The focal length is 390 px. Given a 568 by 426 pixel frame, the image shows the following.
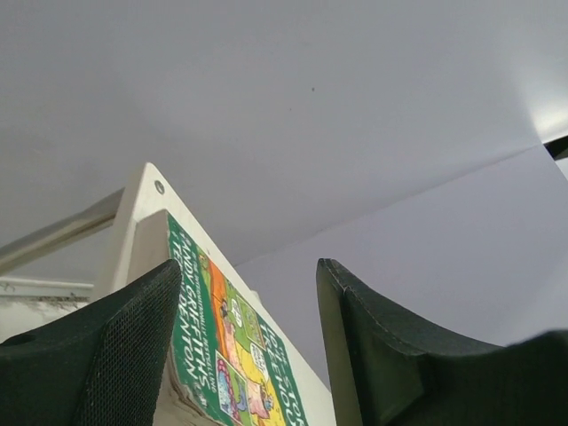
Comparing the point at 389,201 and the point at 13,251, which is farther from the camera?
the point at 389,201

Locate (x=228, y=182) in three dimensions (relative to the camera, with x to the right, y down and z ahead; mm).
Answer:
(-73, -40, 501)

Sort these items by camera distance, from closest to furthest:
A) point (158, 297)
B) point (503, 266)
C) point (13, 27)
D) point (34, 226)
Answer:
point (158, 297) → point (13, 27) → point (34, 226) → point (503, 266)

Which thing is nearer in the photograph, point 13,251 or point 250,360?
point 250,360

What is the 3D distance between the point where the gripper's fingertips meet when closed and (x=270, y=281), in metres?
0.84

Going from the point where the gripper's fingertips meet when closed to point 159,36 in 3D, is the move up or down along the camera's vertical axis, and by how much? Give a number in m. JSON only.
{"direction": "up", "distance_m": 0.135}

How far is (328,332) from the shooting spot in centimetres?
12.3

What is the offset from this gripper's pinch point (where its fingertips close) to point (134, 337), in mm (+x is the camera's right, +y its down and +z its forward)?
(-22, 10, -56)

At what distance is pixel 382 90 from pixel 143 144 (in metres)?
0.24

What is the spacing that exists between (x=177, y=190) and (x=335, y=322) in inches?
15.63

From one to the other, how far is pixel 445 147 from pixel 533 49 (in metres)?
0.24

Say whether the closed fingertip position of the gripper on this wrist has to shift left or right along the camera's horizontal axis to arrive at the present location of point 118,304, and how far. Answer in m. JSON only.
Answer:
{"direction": "left", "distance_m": 0.027}

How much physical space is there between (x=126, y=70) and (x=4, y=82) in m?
0.08

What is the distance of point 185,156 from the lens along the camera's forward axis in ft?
1.32

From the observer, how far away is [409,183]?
31.55 inches

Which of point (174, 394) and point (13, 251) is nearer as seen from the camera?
point (174, 394)

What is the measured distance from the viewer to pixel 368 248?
930 mm

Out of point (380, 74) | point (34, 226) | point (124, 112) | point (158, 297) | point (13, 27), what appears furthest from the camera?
point (34, 226)

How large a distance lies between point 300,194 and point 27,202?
0.39 meters

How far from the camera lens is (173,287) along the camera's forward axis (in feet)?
0.43

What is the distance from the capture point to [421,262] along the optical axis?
89.1 centimetres

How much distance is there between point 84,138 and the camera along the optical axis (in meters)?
0.32

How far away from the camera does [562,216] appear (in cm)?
84.2

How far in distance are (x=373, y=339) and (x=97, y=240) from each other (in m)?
0.56

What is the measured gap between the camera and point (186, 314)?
0.20 metres

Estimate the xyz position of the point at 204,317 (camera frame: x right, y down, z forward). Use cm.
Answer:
(-4.7, 6.2, 22.5)

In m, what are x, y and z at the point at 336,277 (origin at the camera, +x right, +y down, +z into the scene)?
(0.016, 0.020, 0.119)
